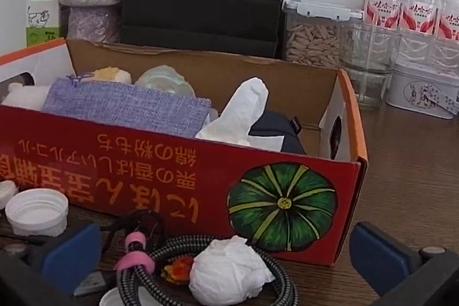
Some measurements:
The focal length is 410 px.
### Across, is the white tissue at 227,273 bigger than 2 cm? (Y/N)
Y

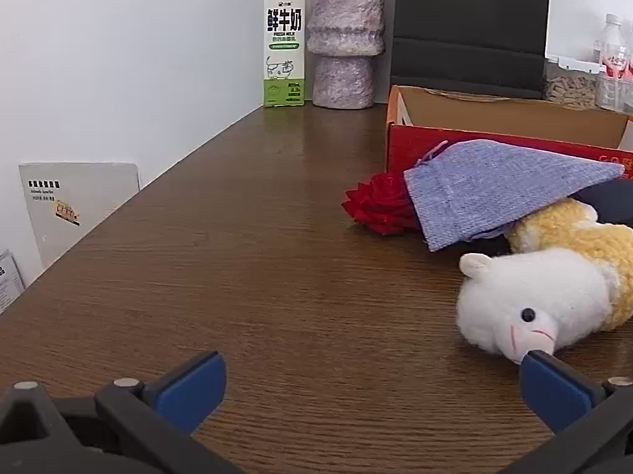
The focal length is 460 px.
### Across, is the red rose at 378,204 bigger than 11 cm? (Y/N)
N

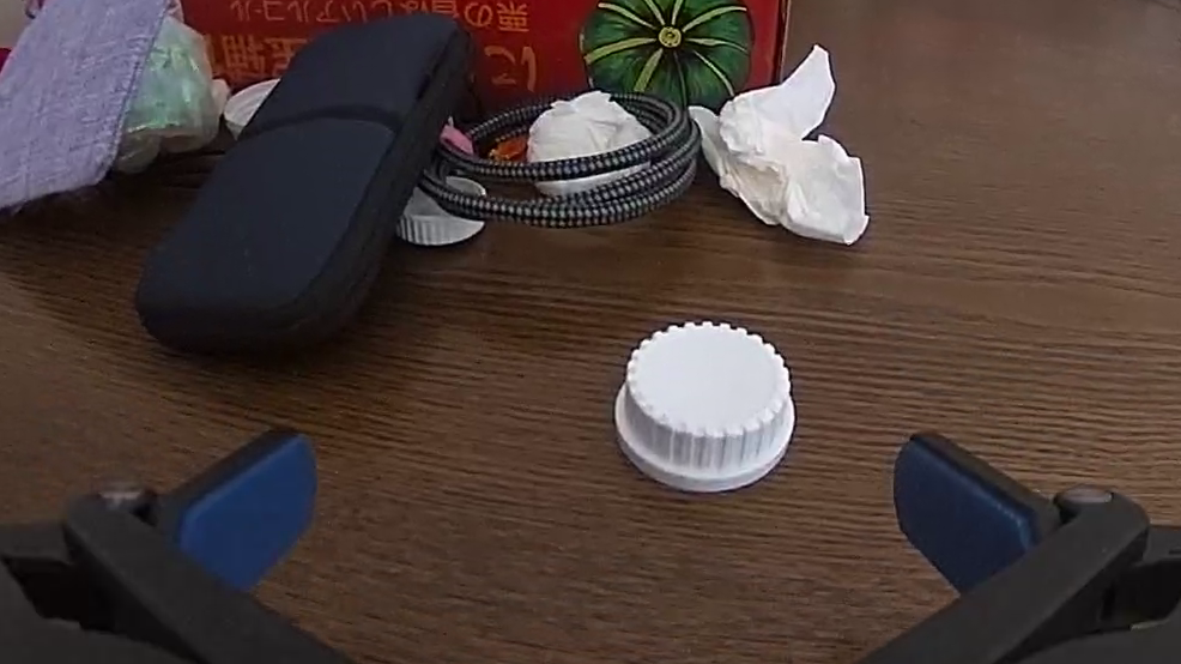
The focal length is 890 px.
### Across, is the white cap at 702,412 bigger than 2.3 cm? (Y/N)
Y

